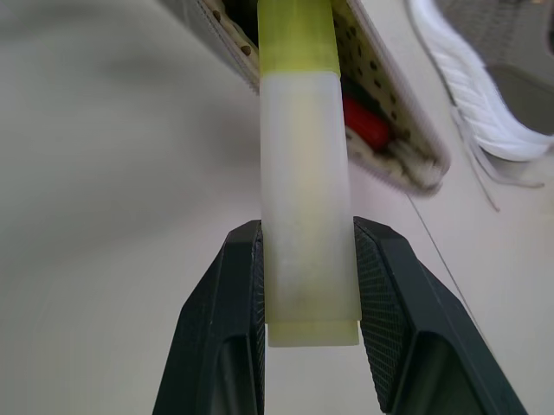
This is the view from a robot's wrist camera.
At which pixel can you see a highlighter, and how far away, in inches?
(305,189), 3.6 inches
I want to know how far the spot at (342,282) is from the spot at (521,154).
That's roughly 13.3 inches.
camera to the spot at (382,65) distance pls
4.3 inches or so.
